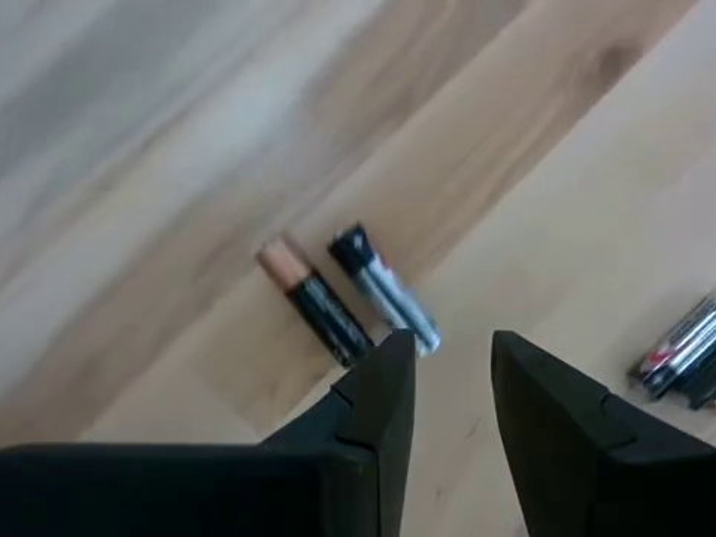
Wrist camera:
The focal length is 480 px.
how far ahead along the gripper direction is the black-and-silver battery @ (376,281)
about 56 mm

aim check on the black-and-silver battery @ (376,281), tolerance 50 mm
yep

